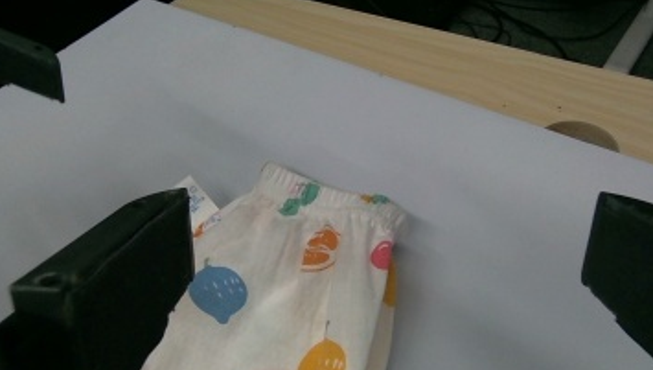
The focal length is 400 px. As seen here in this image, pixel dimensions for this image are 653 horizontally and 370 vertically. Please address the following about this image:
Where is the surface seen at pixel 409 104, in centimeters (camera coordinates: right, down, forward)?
(6.1, -6.0, 29.1)

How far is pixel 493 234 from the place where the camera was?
213mm

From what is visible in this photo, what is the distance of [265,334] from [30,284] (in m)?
0.166

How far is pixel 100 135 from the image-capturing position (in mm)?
369

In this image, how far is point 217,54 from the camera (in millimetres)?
406

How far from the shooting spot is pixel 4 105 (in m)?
0.450

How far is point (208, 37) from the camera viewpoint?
0.433 metres

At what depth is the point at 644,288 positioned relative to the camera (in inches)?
2.78

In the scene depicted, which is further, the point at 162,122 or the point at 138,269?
the point at 162,122

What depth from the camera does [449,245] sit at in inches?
8.51

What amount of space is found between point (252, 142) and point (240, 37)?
0.164 meters

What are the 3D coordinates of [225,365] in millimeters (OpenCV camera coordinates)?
(-51, 91, 208)

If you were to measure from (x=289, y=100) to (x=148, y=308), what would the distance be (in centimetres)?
27.4

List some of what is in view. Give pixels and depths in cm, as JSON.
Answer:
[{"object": "elastic waistband", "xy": [326, 192], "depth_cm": 23.0}]

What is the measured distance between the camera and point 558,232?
204 mm

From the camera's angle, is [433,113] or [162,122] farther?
[162,122]

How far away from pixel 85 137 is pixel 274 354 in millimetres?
288

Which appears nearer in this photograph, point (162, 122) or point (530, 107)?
point (530, 107)
